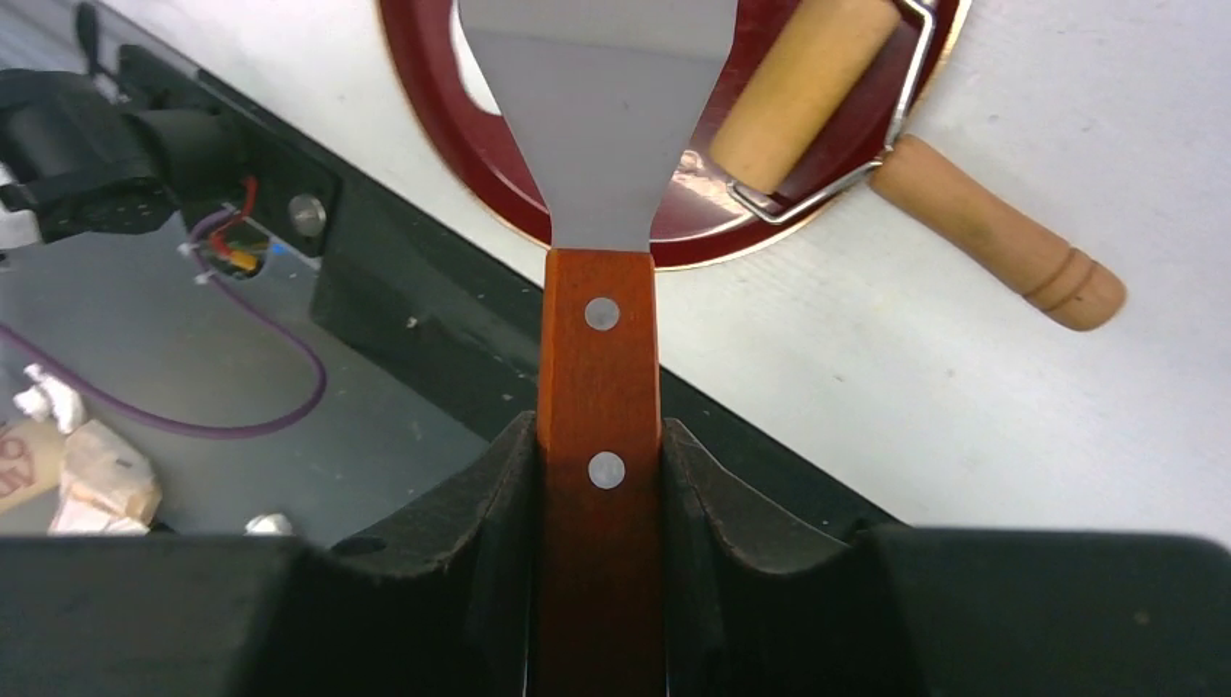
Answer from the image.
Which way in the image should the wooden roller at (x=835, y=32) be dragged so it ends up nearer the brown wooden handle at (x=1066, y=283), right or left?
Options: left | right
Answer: right
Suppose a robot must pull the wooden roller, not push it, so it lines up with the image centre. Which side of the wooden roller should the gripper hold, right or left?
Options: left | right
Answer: left
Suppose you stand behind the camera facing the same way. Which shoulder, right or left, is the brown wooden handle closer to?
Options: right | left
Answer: right
